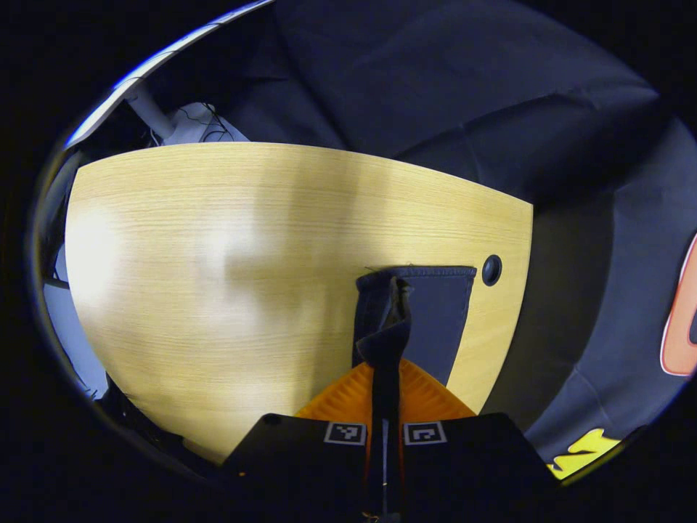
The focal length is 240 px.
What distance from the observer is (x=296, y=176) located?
8.08 inches

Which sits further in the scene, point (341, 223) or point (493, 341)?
point (493, 341)

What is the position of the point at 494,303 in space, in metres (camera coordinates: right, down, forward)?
(0.253, 0.086, 0.343)

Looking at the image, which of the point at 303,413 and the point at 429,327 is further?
the point at 429,327

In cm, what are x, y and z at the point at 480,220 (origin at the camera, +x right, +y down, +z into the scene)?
(19.2, -7.1, 29.8)

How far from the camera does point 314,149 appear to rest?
0.672 feet

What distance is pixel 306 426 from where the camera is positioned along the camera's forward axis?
6.4 centimetres

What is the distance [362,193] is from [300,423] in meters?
0.224

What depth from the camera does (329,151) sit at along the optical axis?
0.688 feet

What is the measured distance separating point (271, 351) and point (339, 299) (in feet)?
0.331

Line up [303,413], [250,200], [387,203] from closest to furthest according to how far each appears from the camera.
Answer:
[303,413] → [250,200] → [387,203]

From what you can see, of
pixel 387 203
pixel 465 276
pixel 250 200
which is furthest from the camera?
pixel 465 276

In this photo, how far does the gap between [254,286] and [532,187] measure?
1.989 ft

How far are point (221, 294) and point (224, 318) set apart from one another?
2.8 centimetres

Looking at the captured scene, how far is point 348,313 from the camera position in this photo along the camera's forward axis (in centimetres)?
25.0

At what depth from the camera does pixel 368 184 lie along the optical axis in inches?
9.12

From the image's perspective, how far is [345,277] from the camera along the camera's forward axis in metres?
0.242

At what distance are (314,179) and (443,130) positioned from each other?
0.427 meters

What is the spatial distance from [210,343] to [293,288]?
118mm

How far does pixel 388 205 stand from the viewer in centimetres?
24.4

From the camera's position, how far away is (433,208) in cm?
26.4

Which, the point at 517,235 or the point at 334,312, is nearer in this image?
the point at 334,312

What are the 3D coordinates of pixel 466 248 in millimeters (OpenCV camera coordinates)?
(165, -22, 295)
